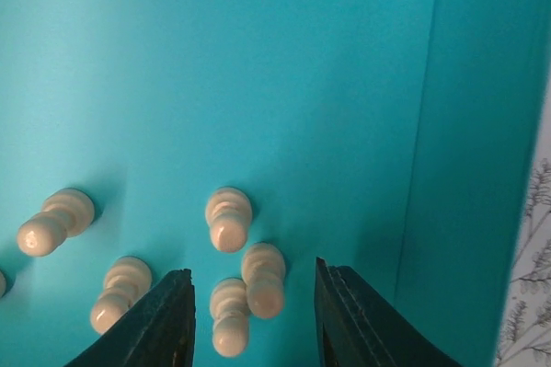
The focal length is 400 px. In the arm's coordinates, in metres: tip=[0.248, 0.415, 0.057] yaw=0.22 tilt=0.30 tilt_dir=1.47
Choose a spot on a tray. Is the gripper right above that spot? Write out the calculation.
Tray: at (140, 64)
Spot straight below the gripper: (252, 227)
Gap right in the picture ≈ -0.035 m
Gap up in the picture ≈ 0.057 m
Picture right, in the arm's axes = (cos(yaw), sin(yaw)) = (cos(0.22), sin(0.22)) = (0.976, 0.218)
Picture up, in the arm's axes = (-sin(yaw), cos(yaw)) = (-0.218, 0.976)
Move = gap right × picture right + gap up × picture up = -0.035 × (0.976, 0.218) + 0.057 × (-0.218, 0.976) = (-0.047, 0.048) m
New position = tip + move = (0.248, 0.415) + (-0.047, 0.048) = (0.201, 0.463) m
Length of the move = √((-0.047)² + 0.048²) = 0.067 m
Lined up (within 0.02 m)? 0.067 ≥ 0.02, so no
